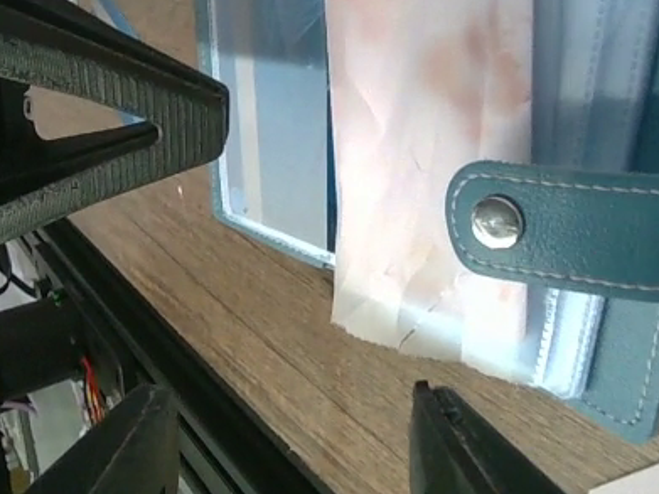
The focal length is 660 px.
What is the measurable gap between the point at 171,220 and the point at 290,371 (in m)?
0.103

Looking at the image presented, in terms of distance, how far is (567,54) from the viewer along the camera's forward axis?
0.394 ft

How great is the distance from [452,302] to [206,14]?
0.403ft

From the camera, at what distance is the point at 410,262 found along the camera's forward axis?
0.151m

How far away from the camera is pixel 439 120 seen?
13.8cm

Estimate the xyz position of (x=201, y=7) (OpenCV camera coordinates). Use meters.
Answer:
(-0.041, -0.077, 0.204)

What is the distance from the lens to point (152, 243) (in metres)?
0.339

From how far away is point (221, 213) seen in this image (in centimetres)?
23.2

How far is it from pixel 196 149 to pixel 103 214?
0.265 meters

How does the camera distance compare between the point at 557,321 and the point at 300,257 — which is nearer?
the point at 557,321

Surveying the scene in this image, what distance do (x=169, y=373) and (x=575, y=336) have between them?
279mm

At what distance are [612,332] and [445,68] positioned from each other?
6.2cm

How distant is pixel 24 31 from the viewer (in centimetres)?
13.1

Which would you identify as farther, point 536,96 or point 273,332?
point 273,332

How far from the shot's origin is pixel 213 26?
202 millimetres

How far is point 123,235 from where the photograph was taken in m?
0.374

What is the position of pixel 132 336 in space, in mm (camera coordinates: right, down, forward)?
(-121, 55, 402)

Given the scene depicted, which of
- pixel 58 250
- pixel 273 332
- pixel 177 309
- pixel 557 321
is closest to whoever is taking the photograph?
pixel 557 321

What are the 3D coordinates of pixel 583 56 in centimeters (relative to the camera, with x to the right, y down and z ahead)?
(4.6, -3.4, 11.8)

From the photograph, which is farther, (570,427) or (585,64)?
(570,427)

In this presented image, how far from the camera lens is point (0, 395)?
0.432m

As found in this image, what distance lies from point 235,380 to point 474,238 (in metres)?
0.198

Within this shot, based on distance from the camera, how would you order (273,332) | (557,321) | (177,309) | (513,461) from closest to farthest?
(513,461)
(557,321)
(273,332)
(177,309)
